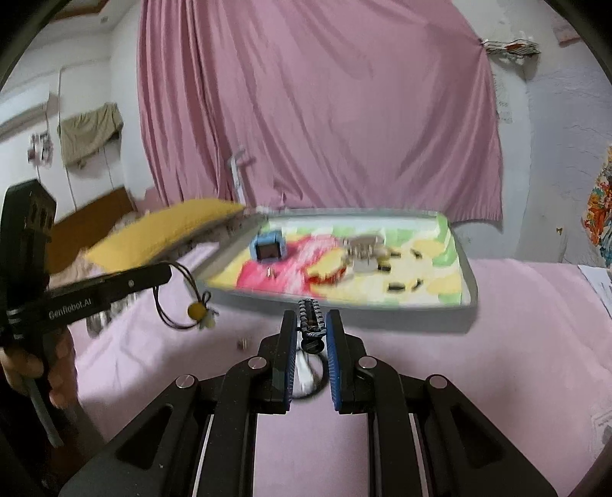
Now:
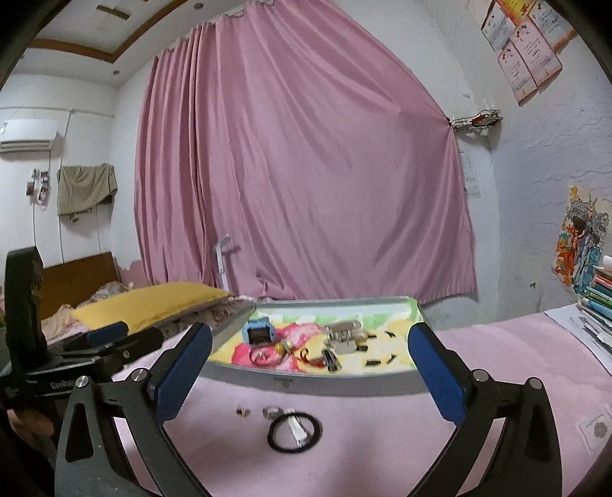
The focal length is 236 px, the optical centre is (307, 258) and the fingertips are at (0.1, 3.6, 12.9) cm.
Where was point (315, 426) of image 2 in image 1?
[324, 366]
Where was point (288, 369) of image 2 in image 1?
[298, 291]
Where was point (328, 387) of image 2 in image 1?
[344, 318]
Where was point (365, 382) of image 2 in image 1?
[387, 315]
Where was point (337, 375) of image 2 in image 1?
[355, 305]
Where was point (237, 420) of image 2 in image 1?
[237, 357]
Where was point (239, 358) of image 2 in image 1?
[245, 278]
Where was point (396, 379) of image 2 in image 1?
[422, 316]
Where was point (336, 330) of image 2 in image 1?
[355, 244]
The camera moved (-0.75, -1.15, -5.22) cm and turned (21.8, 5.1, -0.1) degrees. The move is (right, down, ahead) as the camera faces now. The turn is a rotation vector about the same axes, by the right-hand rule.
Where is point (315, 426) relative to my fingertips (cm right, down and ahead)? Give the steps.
Same point in image 1: (324, 366)
Lens distortion: too large to triangulate
Estimated depth ~ 19.5 cm
Right of the camera ~ 0.8 cm
Down from the camera ~ 17.0 cm
Offset = (right, down, depth) - fingertips = (0.8, 17.0, 19.5) - (0.1, 3.6, 12.9) = (0.7, 13.4, 6.6) cm
Between the fingers? no
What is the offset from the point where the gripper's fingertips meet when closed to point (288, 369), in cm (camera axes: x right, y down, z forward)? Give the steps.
Same point in image 1: (298, 291)
Lens distortion: too large to triangulate
Estimated depth ~ 29.9 cm
Right of the camera ~ -2.6 cm
Down from the camera ~ 15.3 cm
Offset = (right, down, depth) - fingertips = (-2.6, 15.3, 29.9) - (0.1, 3.6, 12.9) = (-2.7, 11.7, 17.0) cm
Between the fingers? no
